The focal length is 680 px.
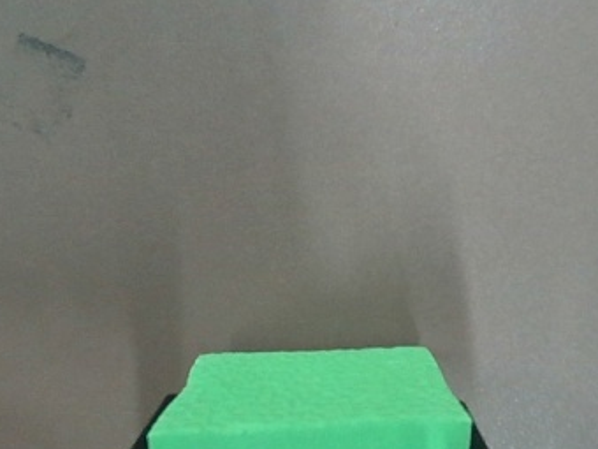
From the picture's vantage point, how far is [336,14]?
18.7 cm

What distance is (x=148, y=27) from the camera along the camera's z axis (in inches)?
7.46

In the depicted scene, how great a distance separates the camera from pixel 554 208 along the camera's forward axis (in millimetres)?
183

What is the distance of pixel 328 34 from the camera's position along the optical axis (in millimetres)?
187

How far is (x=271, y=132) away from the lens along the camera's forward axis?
0.614 feet

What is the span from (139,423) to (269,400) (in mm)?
62

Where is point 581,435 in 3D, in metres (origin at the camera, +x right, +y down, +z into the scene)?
(0.077, 0.058, 0.182)

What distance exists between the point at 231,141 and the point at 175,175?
0.70 inches

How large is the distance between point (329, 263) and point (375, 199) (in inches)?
0.84

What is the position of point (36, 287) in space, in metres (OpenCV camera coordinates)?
(-0.070, 0.017, 0.190)

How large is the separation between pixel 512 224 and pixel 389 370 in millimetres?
56

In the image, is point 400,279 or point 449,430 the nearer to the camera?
point 449,430

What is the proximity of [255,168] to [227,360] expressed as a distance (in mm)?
52

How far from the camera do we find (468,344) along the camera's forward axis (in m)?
0.184

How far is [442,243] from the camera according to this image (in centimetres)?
18.4

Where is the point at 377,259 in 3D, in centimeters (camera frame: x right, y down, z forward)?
(2.2, 0.9, 18.5)

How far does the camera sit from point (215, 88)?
188mm

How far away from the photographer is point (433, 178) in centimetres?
18.5

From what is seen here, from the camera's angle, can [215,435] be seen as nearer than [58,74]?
Yes

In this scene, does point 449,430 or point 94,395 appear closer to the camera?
point 449,430
